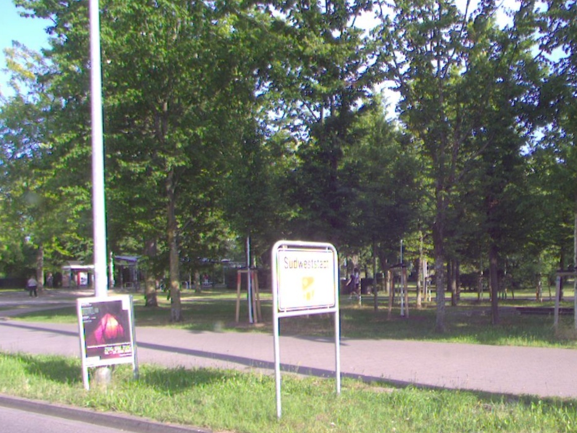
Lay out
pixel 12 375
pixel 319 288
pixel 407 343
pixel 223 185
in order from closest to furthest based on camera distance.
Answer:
pixel 319 288 → pixel 12 375 → pixel 407 343 → pixel 223 185

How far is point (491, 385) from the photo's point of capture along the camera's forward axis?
6.95 m

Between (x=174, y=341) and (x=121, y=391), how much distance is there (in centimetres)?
498

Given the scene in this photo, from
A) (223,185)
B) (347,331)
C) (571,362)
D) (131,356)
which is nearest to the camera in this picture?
(571,362)

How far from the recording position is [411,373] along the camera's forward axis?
8.00m

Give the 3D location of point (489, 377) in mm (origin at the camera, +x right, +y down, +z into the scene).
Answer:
(2539, 1966, 7287)

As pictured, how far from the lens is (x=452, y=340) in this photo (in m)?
11.1

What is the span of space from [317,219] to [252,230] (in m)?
5.32

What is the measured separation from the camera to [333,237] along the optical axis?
1506cm

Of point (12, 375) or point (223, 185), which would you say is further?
point (223, 185)

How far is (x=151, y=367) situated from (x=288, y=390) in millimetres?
3197

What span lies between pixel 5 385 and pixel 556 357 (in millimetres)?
8053

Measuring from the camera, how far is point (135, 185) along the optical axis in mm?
18651

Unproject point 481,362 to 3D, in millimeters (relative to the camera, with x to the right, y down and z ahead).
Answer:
(2806, 2041, 8416)

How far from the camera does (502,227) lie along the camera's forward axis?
14705 mm

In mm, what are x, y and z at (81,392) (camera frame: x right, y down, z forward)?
(-2660, 2227, 8361)

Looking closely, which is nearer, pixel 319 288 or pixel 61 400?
pixel 319 288

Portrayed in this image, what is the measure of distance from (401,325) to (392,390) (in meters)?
8.15

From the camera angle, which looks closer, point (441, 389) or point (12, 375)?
point (441, 389)

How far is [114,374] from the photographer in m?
8.95

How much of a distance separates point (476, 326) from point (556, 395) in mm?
8393

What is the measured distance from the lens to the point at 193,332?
14817mm

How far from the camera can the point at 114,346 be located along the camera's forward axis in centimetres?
874
